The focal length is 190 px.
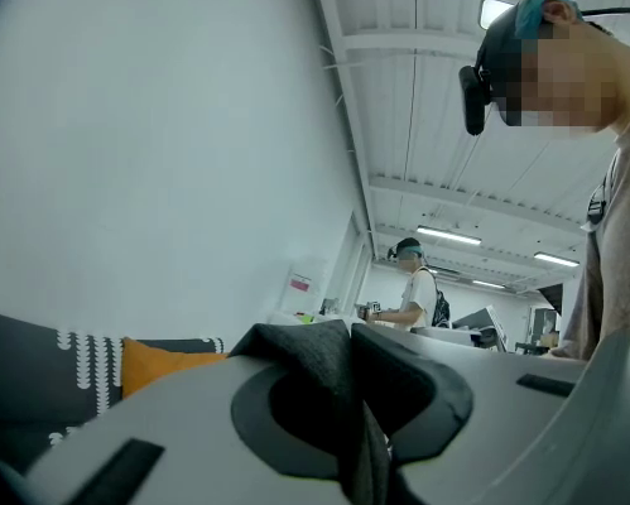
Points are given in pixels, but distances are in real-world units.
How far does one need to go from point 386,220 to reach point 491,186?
92.66 inches

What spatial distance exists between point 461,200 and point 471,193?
21.0 cm

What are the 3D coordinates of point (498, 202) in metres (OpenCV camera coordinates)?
(2.574, -0.652, 1.893)

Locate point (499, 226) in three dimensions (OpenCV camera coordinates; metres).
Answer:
(3.240, -0.375, 2.420)

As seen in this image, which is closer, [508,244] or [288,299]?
[288,299]

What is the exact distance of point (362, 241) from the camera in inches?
174.15

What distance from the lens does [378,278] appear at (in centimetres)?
528.6

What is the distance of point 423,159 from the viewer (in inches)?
76.68

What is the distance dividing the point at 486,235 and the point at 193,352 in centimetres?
453.9

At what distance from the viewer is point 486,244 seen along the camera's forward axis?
3170 millimetres

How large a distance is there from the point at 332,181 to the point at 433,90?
1354 mm

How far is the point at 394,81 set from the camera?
46.94 inches

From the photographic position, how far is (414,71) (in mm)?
1021

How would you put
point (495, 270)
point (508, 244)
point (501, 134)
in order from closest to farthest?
point (501, 134)
point (508, 244)
point (495, 270)

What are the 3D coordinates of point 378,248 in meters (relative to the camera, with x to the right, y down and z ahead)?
(1.669, -0.099, 4.887)

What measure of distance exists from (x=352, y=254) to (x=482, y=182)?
9.915 ft

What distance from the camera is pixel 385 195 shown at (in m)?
3.075

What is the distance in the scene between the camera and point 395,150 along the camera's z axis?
6.586 feet

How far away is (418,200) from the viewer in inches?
110.12

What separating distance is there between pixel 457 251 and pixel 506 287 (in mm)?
2574

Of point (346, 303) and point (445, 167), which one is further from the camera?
point (346, 303)

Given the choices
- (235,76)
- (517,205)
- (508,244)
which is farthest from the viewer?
(508,244)

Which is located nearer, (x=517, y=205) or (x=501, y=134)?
(x=501, y=134)
